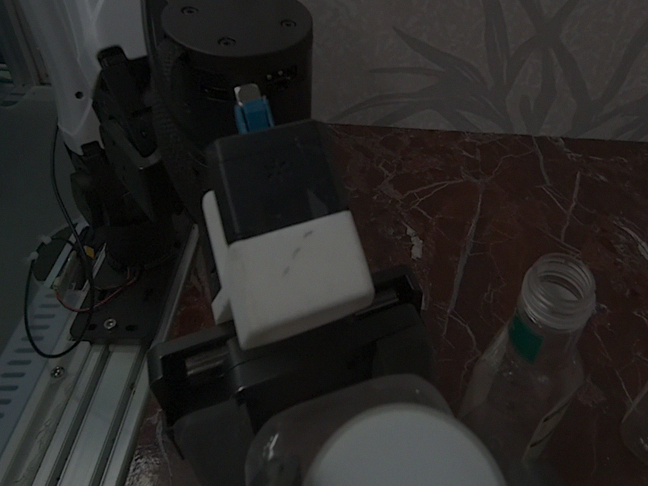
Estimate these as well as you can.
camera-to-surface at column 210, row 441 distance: 17.4cm
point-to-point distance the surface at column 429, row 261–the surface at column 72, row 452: 35.1cm
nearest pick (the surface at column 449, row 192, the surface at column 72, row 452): the surface at column 72, row 452
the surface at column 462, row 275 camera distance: 54.9cm
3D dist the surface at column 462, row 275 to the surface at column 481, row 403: 20.6cm
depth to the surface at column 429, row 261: 56.3cm
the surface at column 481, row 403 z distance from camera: 36.0cm
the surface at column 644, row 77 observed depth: 70.5cm
